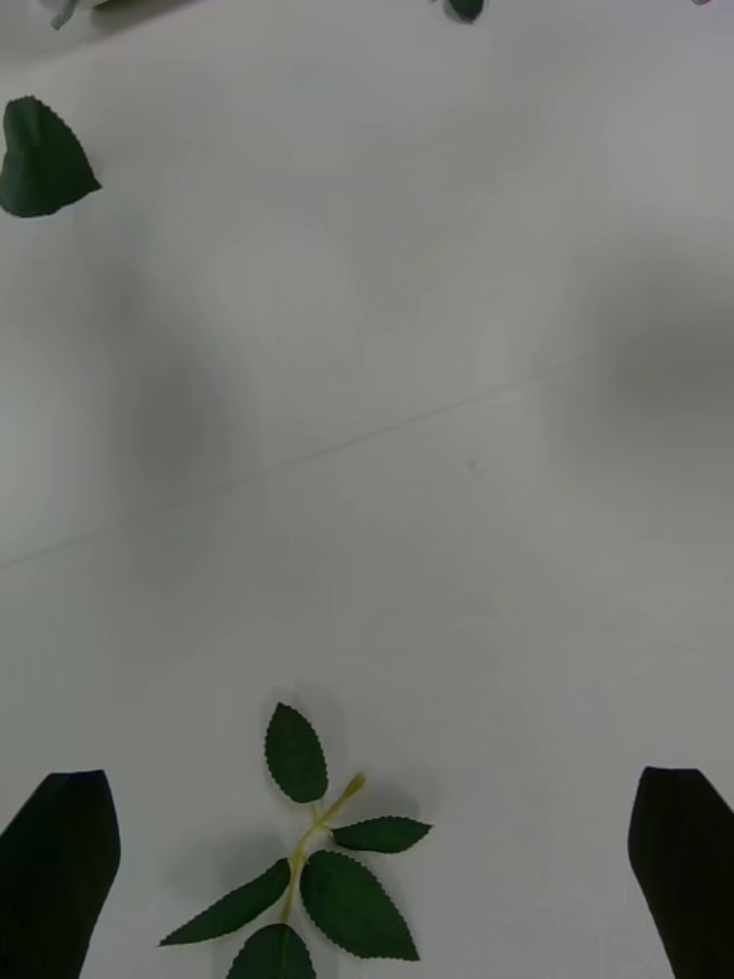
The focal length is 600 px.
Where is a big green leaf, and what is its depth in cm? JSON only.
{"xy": [337, 895], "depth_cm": 26.2}
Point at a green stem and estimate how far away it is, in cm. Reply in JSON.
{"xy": [317, 820], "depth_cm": 28.0}
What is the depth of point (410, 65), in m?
0.454
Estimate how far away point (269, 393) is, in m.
0.371
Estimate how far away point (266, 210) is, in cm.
42.8
